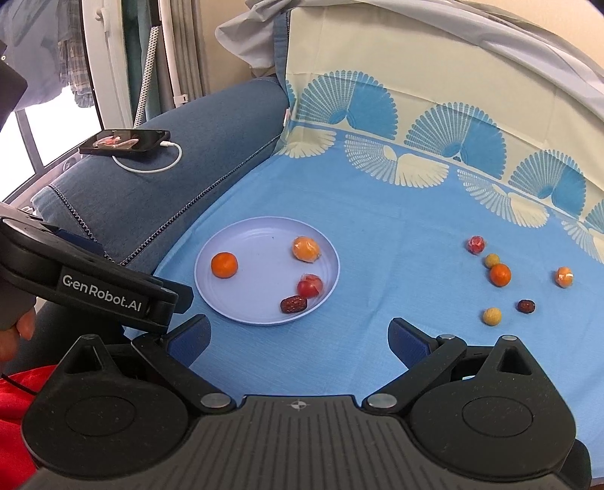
Which one's nearer, the point at (168, 303) or the point at (370, 335)? The point at (168, 303)
Which one's nearer, the point at (341, 215) or the point at (362, 124)? The point at (341, 215)
Which one's nearer, the point at (207, 293) or the point at (333, 61)? The point at (207, 293)
Estimate the real-world distance between the point at (341, 215) and the point at (362, 124). Spell it out. Three hundred twelve millimetres
How far off is the point at (533, 320) from whoever took this picture? Spell it out. Three hundred twenty-one millimetres
